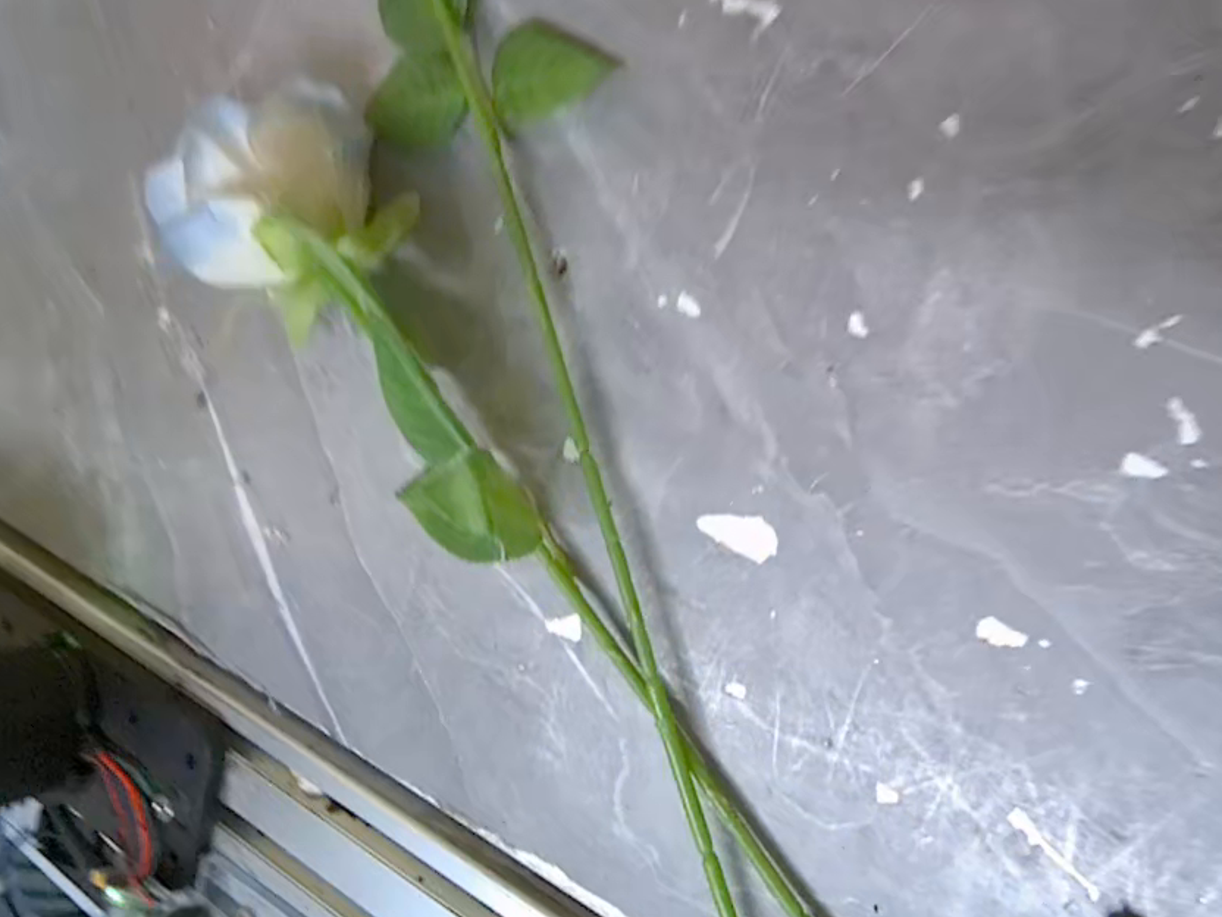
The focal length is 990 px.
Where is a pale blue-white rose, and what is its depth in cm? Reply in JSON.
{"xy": [278, 156], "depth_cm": 33.1}
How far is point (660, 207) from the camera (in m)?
0.314
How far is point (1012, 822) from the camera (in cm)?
26.0
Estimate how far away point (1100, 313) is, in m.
0.252
